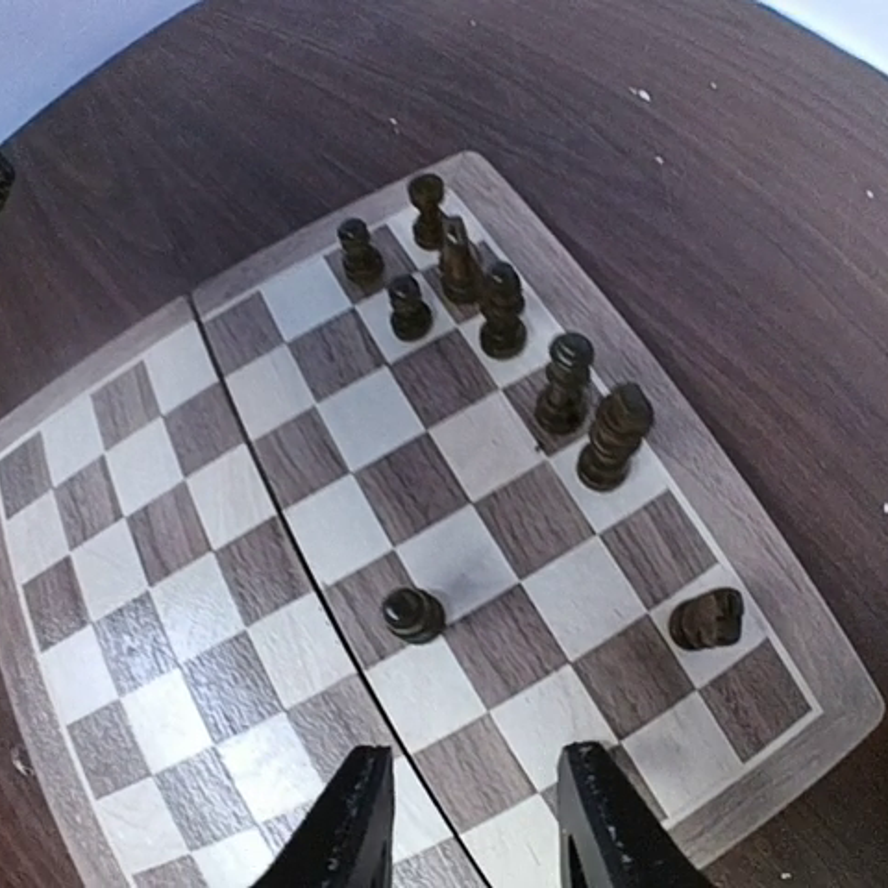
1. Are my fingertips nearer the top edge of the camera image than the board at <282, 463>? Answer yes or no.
No
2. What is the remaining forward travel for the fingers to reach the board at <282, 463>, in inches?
5.2
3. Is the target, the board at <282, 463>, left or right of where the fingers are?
left
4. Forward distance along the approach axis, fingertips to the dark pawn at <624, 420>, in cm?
8.8
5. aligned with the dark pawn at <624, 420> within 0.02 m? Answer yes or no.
No
